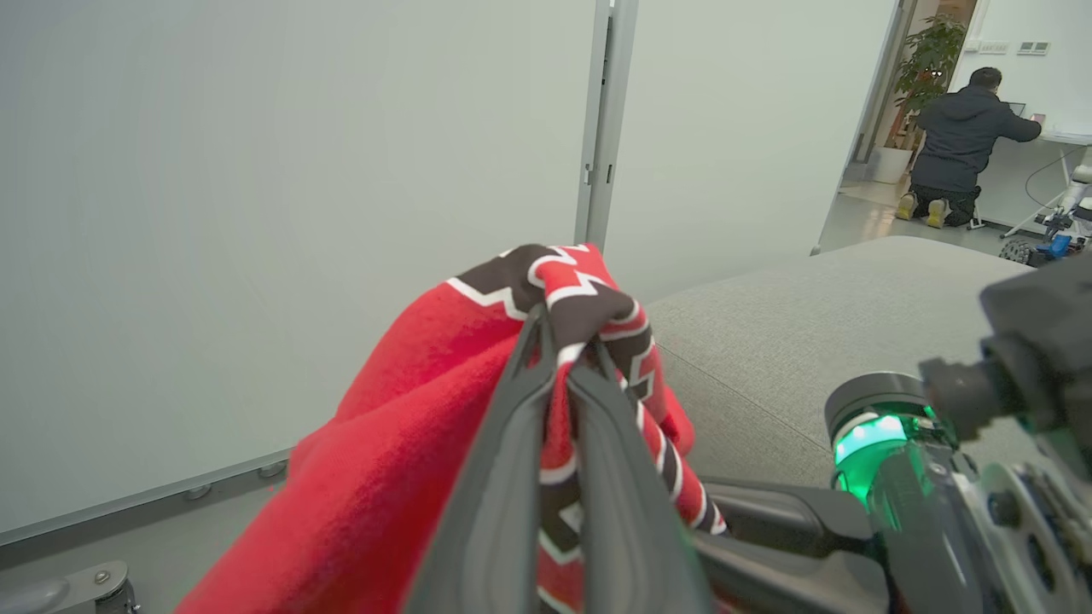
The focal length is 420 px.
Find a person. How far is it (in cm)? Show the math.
Location: (963, 145)
Endpoints: (903, 220), (998, 99)
Size in the image = √((998 - 903)² + (220 - 99)²) = 154 px
Actual size ≈ 99.7 cm
Distance = focal length × actual size / size in the image = 420 × 99.7 / 154 = 271.9 cm
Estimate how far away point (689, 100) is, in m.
0.818
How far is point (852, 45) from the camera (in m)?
1.059
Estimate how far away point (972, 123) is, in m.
2.616
